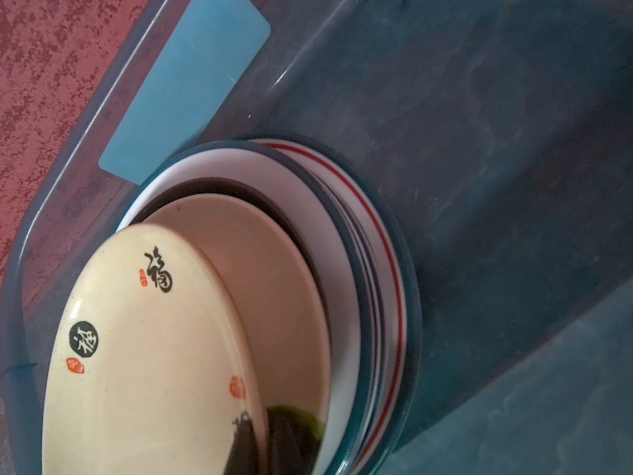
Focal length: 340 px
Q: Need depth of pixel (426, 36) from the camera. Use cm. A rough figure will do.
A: The range from the camera to pixel (426, 36) is 20 centimeters.
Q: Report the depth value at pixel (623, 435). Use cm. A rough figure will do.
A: The camera is separated from pixel (623, 435) by 14 centimeters.
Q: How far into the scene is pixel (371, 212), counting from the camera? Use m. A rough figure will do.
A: Looking through the camera, pixel (371, 212) is about 0.15 meters away.
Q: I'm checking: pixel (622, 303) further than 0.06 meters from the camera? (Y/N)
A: Y
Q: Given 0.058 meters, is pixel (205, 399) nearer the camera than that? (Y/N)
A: N
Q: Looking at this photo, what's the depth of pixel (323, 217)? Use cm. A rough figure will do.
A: Pixel (323, 217) has a depth from the camera of 14 centimeters.
